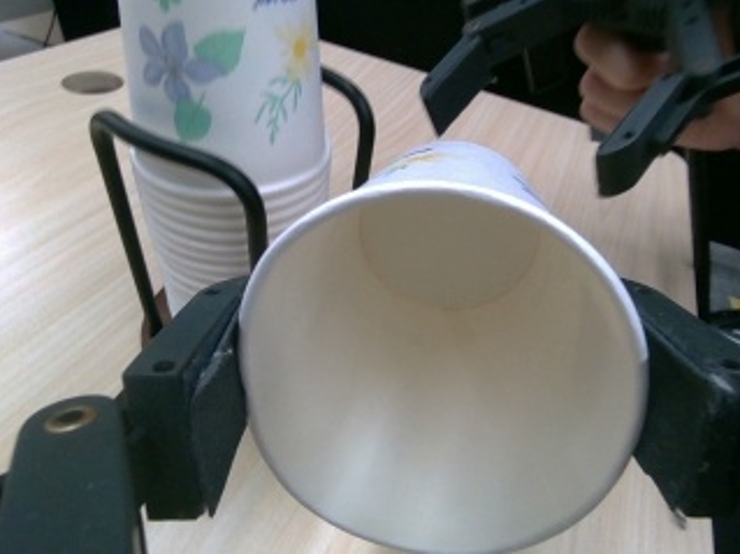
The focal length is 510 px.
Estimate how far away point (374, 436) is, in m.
0.098
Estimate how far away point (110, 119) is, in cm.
15.3
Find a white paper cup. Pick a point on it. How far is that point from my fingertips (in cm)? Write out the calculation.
Where the fingertips would meet: pixel (416, 309), depth ≈ 11.4 cm
White paper cup: pixel (444, 348), depth ≈ 13.2 cm
Forward = object depth - fingertip depth = 13.2 - 11.4 = 1.8 cm
Right of the fingertips ≈ 0.9 cm
Down from the fingertips ≈ 1.2 cm
Straight-line distance = sqrt(forward^2 + right^2 + down^2) = sqrt(1.8^2 + 0.9^2 + 1.2^2) = 2.3 cm
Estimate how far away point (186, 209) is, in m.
0.169
